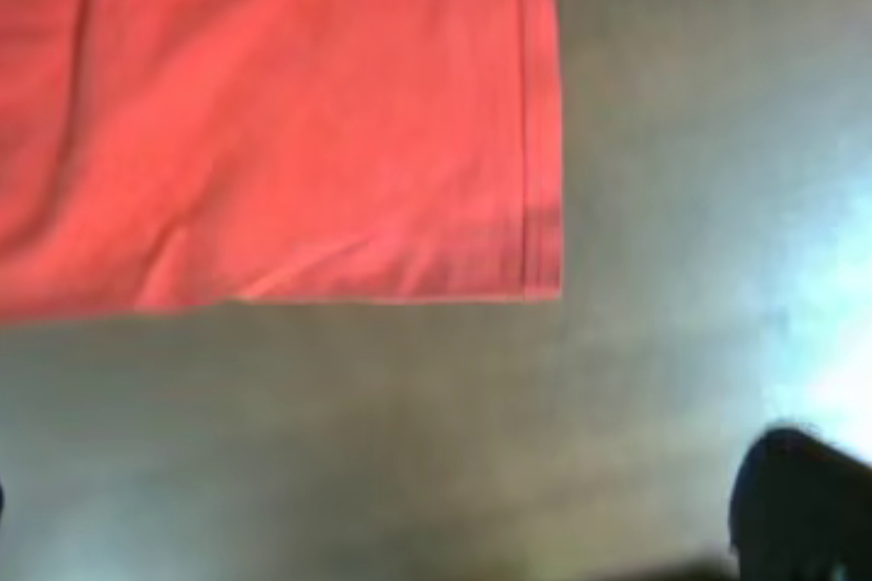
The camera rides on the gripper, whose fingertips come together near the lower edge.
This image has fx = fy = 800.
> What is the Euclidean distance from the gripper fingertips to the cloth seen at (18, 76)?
0.306 meters.
